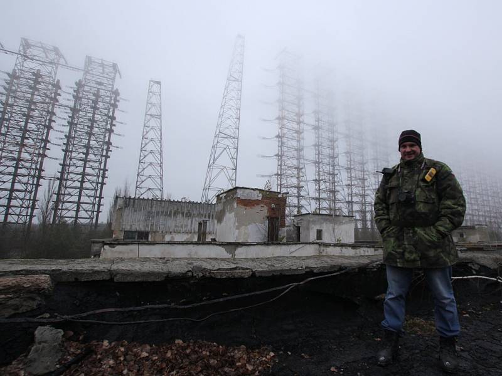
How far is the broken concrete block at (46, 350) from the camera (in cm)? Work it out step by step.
Opposite edges: (52, 327), (38, 375)
Real size: about 36.3 cm
Apparent size = sqrt((52 - 38)^2 + (375 - 327)^2) = 50 px
Focal length: about 250 px
Distance from the camera = focal length * real size / apparent size = 250 * 36.3 / 50 = 181.5 cm
